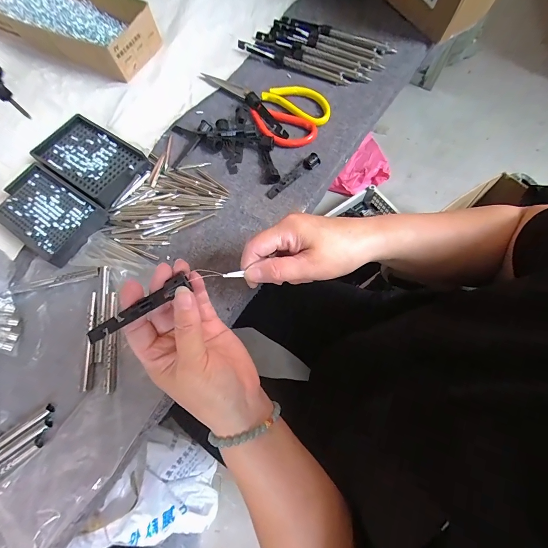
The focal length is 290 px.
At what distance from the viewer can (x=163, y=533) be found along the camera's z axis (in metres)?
0.67

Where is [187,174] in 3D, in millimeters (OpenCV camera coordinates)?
(-120, -138, 406)

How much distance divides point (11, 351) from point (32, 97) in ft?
1.31

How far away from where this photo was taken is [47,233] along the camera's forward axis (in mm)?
366

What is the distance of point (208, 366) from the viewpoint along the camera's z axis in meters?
0.21

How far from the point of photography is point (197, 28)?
1.640 ft

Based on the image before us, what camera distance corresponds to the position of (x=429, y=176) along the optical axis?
110.0 centimetres

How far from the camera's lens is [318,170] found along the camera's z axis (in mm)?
403

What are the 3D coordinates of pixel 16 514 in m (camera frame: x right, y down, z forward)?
(-0.235, 0.220, 0.267)

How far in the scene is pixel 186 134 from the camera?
0.43m

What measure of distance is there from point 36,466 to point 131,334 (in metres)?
0.19

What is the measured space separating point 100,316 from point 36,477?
15.8 centimetres

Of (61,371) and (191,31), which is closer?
(61,371)

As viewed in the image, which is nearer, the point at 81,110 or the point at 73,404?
the point at 73,404

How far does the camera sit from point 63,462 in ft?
0.94

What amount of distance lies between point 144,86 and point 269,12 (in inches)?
9.98

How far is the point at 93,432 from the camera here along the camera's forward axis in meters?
0.30

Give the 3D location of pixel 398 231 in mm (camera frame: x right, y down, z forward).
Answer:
(109, -37, 257)

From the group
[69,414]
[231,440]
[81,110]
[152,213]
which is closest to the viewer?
[231,440]

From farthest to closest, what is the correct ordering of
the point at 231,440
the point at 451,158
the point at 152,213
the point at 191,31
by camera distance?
1. the point at 451,158
2. the point at 191,31
3. the point at 152,213
4. the point at 231,440

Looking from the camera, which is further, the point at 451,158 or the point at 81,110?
the point at 451,158

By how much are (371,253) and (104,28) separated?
0.58 metres

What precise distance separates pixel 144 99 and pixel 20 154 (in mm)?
196
